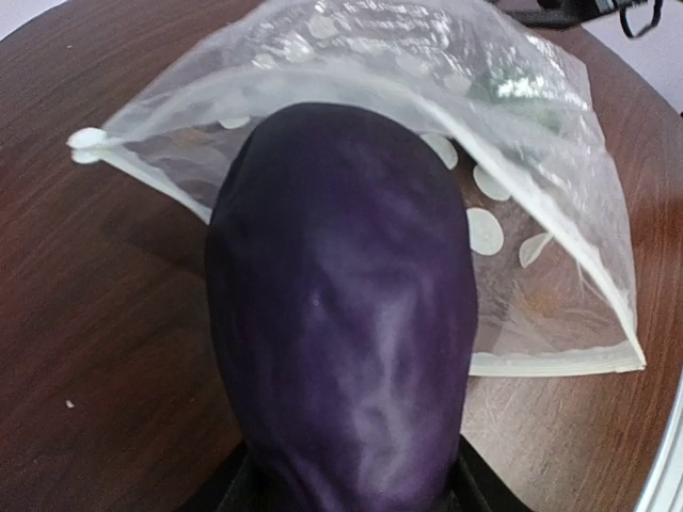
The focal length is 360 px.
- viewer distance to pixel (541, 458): 15.1 cm
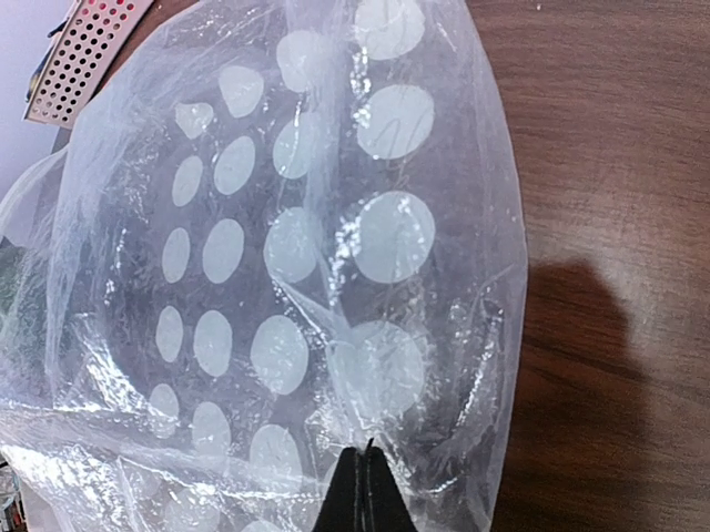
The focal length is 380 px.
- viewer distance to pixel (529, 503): 8.2 cm
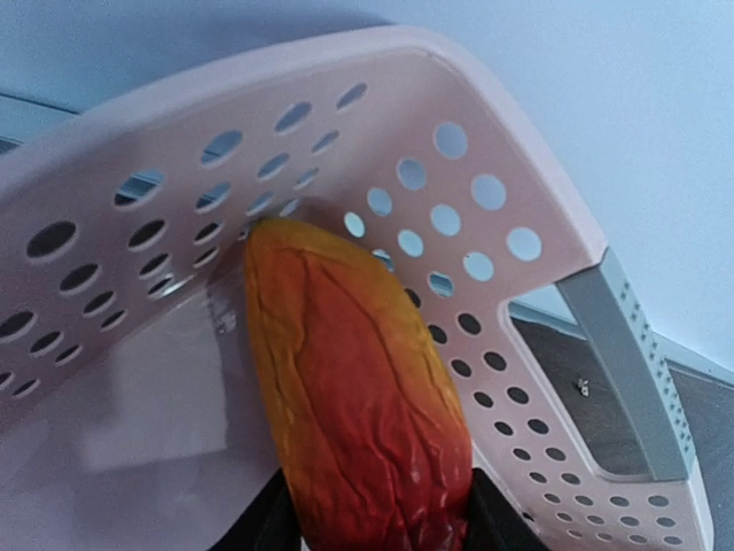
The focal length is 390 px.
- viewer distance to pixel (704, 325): 25.7 cm
